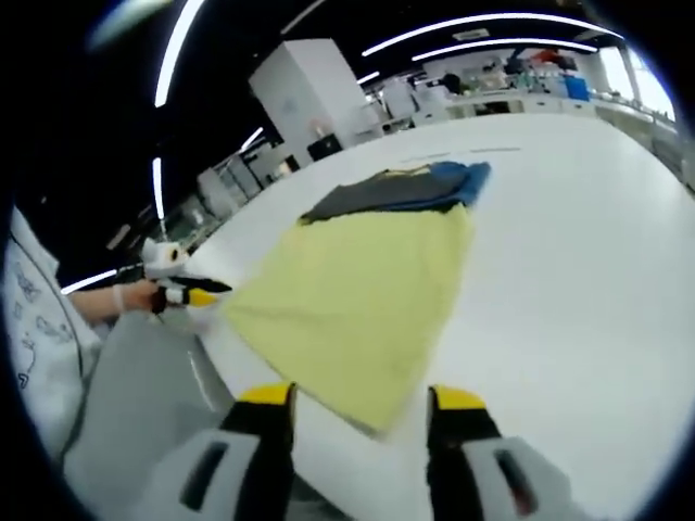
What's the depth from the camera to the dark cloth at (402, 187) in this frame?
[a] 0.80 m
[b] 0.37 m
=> b
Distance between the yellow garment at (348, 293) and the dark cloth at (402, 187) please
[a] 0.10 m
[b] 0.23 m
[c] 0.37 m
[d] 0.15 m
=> b
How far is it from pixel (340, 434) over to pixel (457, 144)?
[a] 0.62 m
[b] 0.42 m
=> a
